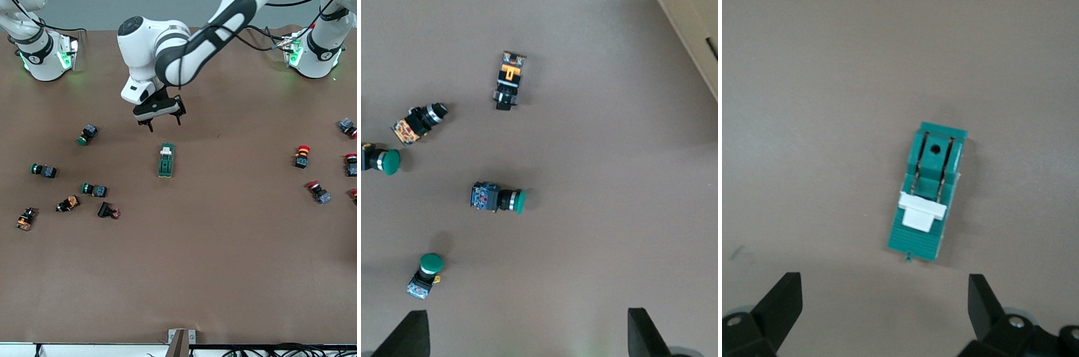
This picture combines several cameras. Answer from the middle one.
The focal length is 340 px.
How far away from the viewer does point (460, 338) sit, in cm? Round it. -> 64
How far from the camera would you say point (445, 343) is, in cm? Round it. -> 65
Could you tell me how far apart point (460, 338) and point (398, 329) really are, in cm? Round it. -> 58
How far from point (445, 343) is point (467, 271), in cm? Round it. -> 18
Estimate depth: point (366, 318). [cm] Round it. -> 63
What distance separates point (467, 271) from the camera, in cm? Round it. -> 59
